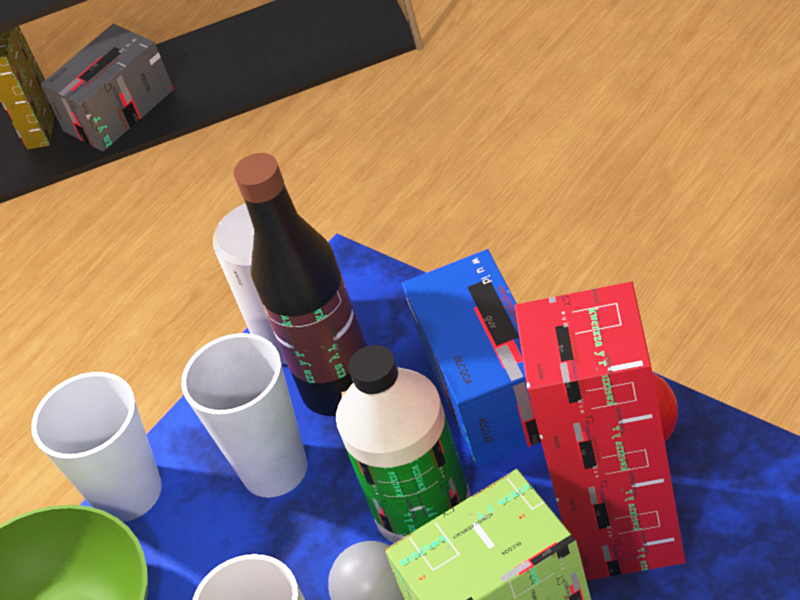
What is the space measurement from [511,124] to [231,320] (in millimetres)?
469

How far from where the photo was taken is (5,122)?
8.466 ft

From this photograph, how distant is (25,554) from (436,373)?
0.323 m

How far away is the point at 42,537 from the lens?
1.249 meters

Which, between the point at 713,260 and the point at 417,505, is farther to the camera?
the point at 713,260

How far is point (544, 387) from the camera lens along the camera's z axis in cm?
100.8

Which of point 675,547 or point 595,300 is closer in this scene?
point 595,300

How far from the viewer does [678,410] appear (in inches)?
48.67

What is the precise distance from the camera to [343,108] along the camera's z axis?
2.456 meters

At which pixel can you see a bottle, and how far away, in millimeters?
(299, 288), 1198 millimeters

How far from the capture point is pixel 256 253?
1197 millimetres

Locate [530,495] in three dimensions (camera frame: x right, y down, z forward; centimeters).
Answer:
(7.6, 11.3, 101.2)

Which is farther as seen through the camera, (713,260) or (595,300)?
(713,260)

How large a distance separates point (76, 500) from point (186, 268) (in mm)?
374

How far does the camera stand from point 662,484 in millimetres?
1086

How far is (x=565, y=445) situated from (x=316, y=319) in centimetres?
24.5

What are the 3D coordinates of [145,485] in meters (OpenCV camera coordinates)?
(-0.184, 0.134, 1.261)

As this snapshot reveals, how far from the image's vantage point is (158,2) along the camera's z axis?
8.913 feet
